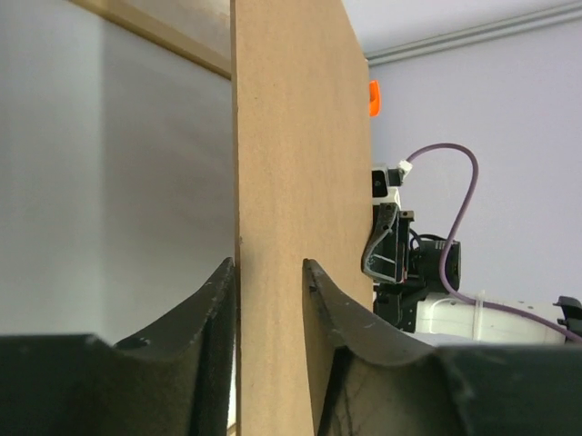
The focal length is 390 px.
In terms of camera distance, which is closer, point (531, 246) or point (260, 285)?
point (260, 285)

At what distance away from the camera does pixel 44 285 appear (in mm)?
250

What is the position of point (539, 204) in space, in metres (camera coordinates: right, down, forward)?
(0.524, -0.028, 0.849)

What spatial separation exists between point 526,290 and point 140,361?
978mm

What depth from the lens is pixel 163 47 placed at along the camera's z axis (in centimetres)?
35.9

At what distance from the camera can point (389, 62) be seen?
0.999m

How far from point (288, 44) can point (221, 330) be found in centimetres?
15.5

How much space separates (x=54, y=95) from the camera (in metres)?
0.261

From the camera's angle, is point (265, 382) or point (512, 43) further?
point (512, 43)

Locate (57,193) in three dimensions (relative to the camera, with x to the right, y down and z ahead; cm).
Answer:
(-16.0, -1.7, 26.1)

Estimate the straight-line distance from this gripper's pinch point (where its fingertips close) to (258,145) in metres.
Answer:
0.051

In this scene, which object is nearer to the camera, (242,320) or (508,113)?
(242,320)

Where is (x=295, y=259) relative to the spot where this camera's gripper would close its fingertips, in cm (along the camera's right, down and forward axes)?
(0.9, 0.2, 5.7)

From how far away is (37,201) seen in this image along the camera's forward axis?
0.248 metres

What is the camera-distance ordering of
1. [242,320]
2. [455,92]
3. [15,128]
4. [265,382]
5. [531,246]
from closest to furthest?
[242,320], [265,382], [15,128], [531,246], [455,92]

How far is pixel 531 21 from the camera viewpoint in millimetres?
819

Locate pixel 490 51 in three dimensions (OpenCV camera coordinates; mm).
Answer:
(448, -375, 898)

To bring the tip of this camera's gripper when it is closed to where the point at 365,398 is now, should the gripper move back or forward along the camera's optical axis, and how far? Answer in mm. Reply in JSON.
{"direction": "back", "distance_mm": 93}

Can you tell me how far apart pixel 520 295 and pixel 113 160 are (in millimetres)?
872

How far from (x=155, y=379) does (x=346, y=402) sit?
0.113 ft

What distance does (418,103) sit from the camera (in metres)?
0.969

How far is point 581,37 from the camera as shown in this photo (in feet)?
2.704

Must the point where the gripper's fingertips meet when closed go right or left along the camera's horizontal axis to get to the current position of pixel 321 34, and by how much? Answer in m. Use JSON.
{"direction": "right", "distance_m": 0.027}

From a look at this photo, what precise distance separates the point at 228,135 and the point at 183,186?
0.099 m

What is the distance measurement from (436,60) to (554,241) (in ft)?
1.591

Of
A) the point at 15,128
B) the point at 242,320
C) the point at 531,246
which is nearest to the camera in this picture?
the point at 242,320

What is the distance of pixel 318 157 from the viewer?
0.251 m
